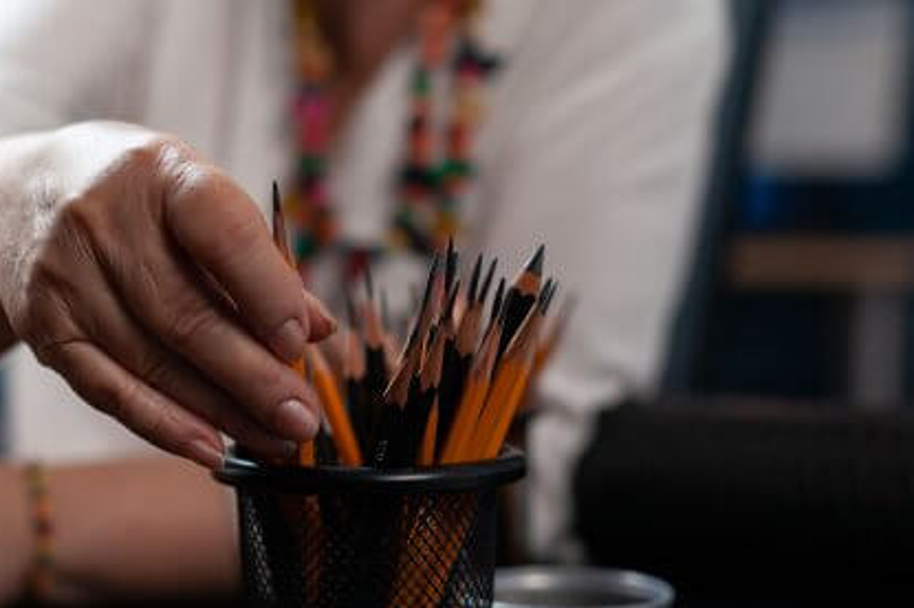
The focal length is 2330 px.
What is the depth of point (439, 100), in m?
1.251
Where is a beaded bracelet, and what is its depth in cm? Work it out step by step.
Location: (40, 532)
Opposite edges: (36, 461), (42, 600)
Size in pixels = √((42 − 36)² + (600 − 461)²) = 139 px
Actual size ≈ 6.0 cm
Depth = focal length × actual size / size in pixels = 2330 × 6.0 / 139 = 100.6 cm
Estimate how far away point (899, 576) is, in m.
0.971
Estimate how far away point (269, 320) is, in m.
0.690
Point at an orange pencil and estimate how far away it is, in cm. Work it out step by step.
Location: (298, 364)
Opposite edges: (276, 183), (309, 465)
Size in pixels = √((309 − 276)² + (465 − 183)²) = 284 px
Actual size ≈ 8.9 cm
Depth = focal length × actual size / size in pixels = 2330 × 8.9 / 284 = 73.0 cm
